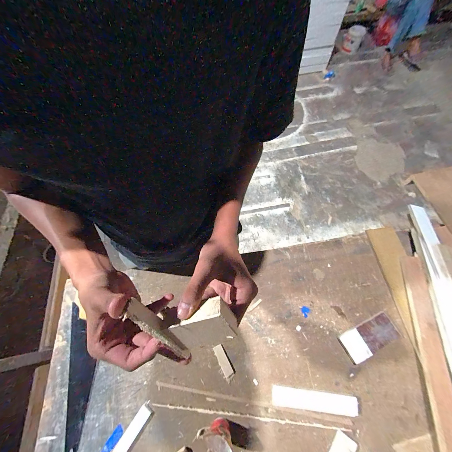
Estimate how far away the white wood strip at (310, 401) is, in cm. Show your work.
Edge pixels: (271, 395), (358, 407)
Physical size ≈ 21.8 cm
Size in the image = √((358 - 271)² + (407 - 395)²) = 88 px
Focal length ≈ 200 px
Distance from the camera = focal length · physical size / size in the image = 200 · 21.8 / 88 = 49.5 cm
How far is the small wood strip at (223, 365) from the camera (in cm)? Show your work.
Edge pixels: (216, 345), (231, 380)
Physical size ≈ 10.2 cm
Size in the image = √((231 - 216)² + (380 - 345)²) = 38 px
Distance from the camera = focal length · physical size / size in the image = 200 · 10.2 / 38 = 53.7 cm
